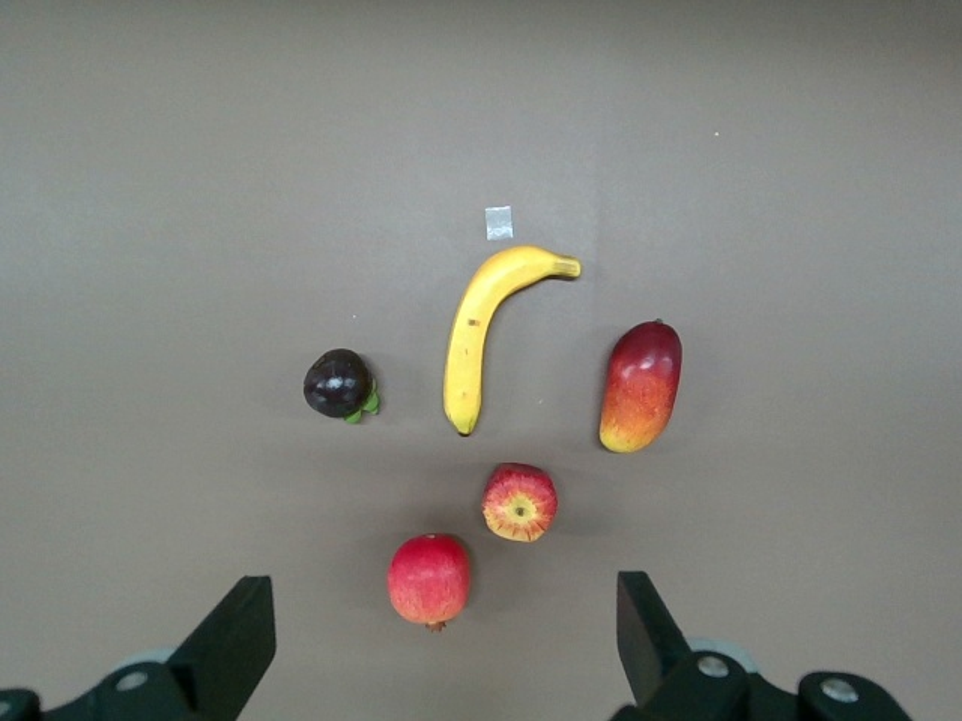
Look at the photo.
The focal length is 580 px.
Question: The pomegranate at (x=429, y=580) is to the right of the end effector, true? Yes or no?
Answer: No.

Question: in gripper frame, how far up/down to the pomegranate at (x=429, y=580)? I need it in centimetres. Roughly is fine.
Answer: 15cm down.

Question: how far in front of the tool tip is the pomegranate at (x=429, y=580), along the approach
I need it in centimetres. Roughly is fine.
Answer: Approx. 33cm.

